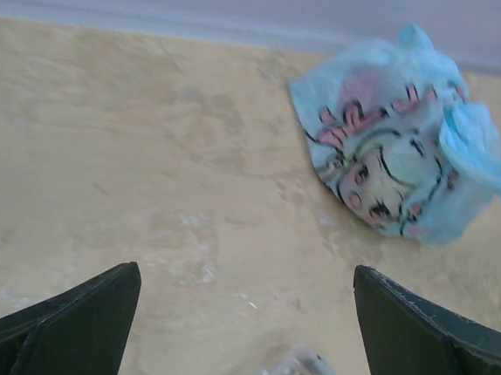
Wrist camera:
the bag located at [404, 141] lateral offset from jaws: Right 15.8 cm
